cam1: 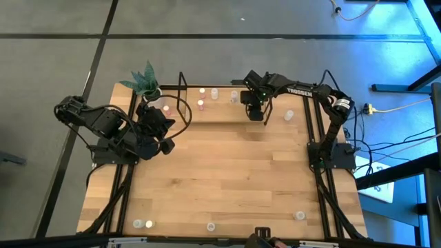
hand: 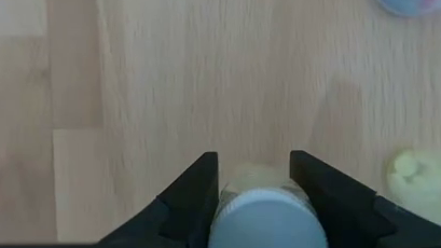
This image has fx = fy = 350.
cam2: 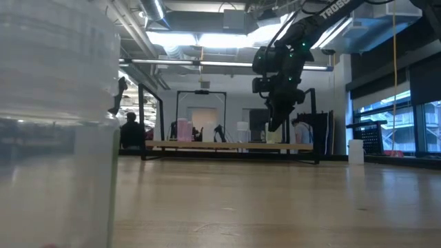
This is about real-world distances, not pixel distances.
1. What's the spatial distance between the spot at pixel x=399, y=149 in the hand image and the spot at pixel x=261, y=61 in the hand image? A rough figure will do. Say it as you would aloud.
seven centimetres
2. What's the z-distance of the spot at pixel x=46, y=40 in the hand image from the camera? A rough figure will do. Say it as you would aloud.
eighteen centimetres
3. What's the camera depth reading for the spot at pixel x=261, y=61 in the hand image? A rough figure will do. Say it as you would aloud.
fourteen centimetres
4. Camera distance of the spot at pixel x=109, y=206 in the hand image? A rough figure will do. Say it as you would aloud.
nineteen centimetres
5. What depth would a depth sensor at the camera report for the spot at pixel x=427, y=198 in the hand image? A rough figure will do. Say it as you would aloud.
thirteen centimetres
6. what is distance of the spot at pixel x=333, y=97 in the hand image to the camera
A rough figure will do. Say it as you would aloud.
fourteen centimetres
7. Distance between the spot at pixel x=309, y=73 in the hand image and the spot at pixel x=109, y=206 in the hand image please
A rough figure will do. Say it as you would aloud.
twelve centimetres
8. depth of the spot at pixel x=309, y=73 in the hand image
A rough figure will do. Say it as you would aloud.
fourteen centimetres
